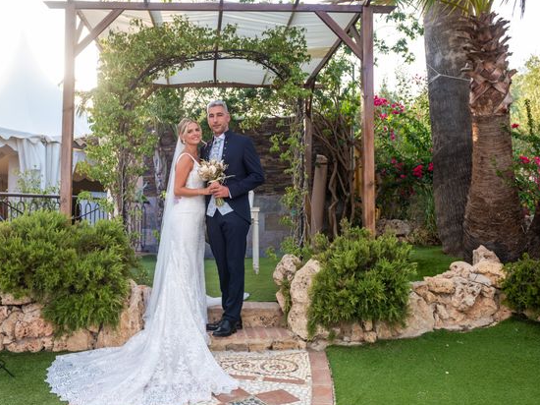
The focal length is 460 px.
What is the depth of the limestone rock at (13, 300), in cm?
402.3
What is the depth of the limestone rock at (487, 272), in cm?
440.6
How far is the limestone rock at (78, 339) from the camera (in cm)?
407.4
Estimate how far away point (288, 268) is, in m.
4.62
